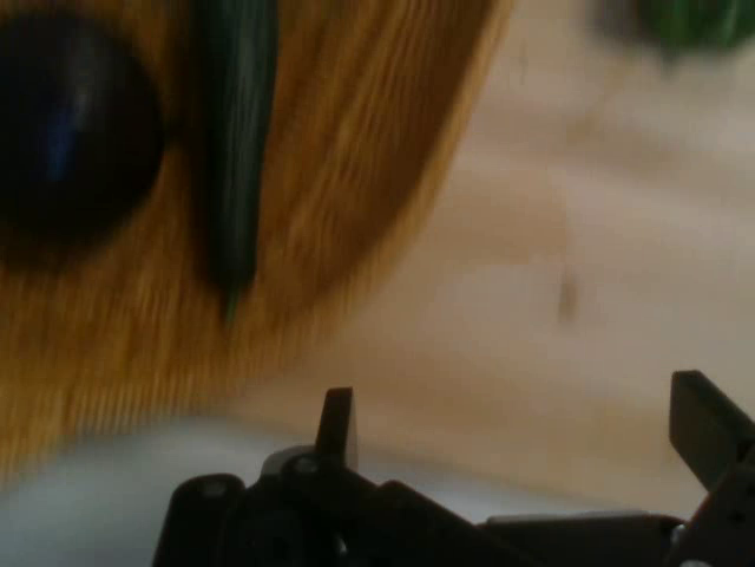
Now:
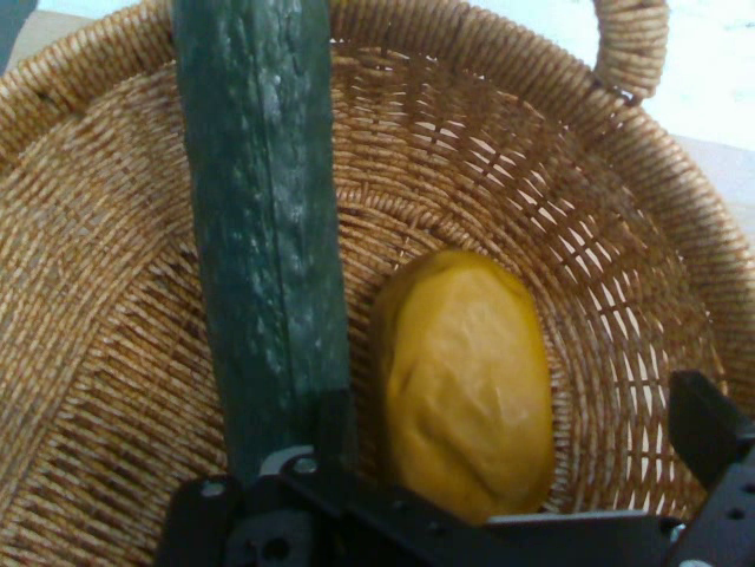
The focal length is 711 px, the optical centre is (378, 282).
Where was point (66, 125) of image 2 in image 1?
out of view
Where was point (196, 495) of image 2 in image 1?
on the gripper
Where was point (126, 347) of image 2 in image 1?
out of view
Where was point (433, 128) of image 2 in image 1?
out of view
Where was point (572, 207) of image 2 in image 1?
out of view
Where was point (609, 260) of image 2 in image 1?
out of view
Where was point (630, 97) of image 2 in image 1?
out of view
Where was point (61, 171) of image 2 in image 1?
out of view
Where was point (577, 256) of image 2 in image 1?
out of view
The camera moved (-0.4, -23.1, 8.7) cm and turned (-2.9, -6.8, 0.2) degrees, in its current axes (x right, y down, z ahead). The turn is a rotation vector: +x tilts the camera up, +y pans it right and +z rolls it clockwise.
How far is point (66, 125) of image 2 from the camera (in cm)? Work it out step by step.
In image 1: out of view, so can't triangulate
Depth by eye ≈ 22.5 cm
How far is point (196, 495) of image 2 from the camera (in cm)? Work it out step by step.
In image 1: it moves with the camera, so can't triangulate
Depth by eye ≈ 11.9 cm
